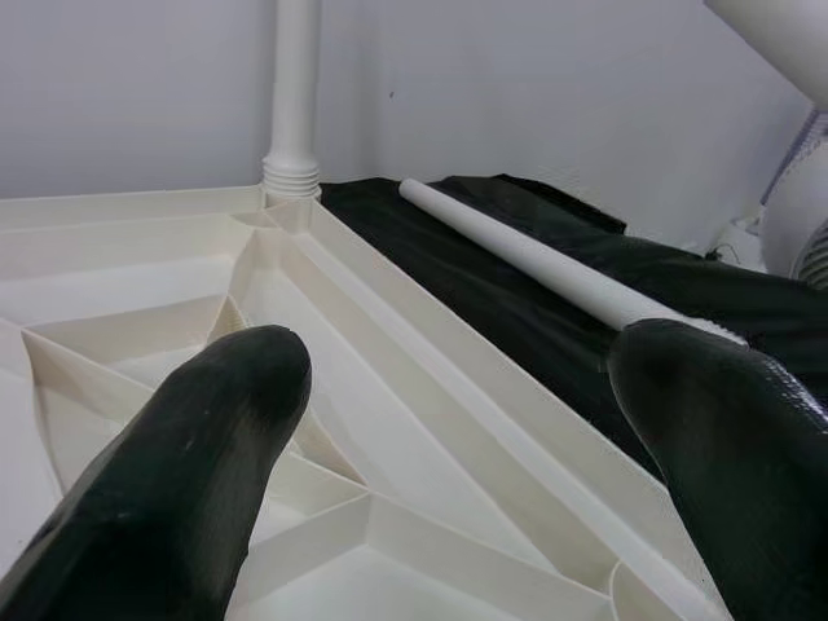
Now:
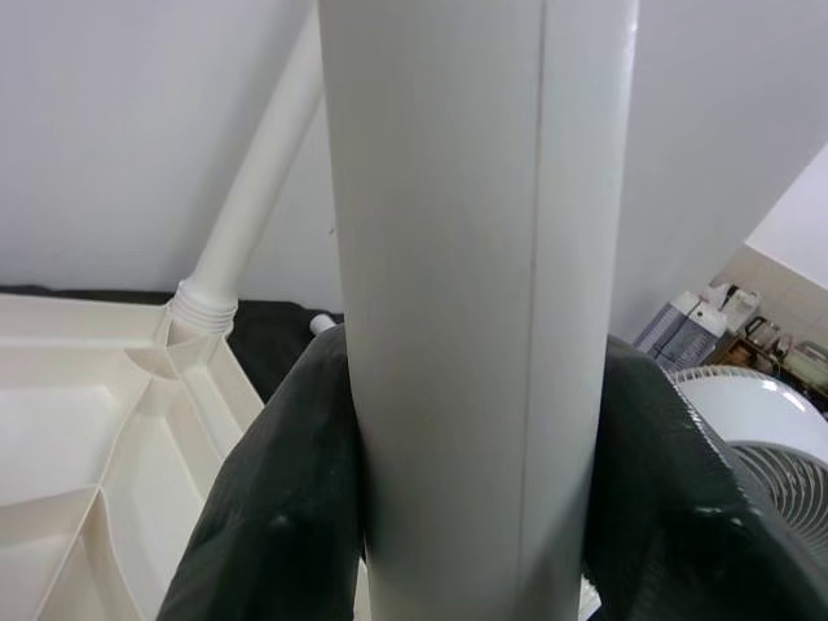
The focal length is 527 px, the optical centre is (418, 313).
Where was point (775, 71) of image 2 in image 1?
out of view
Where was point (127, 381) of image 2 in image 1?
[243, 239]
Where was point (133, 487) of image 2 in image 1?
[263, 306]
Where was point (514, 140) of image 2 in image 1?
out of view
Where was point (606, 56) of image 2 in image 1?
out of view
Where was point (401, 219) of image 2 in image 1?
out of view
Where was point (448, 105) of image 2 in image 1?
out of view
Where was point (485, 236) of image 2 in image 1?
out of view
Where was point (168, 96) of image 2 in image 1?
out of view
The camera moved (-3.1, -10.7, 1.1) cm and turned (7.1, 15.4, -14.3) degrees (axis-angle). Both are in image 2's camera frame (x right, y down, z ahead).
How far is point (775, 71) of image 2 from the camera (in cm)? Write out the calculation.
Match in image 1: out of view, so can't triangulate
Estimated depth ≈ 85.1 cm
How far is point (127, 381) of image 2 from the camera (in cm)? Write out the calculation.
Match in image 1: (243, 239)
Lens distortion: small
With the camera's turn undone = (243, 239) rotated by (-7.1, -15.4, 14.3) degrees = (91, 234)
Shift in y = 234 − 381 = -147 px
Pixels from centre = 234 − 313 = -79 px
Depth = (focal length × move down − pixels from centre × move ahead) / shift = (527 × (-10.7) − (-79) × 1.1) / (-147) = (-5638.9 − (-86.9)) / (-147) = -5552 / (-147) = 37.8 cm
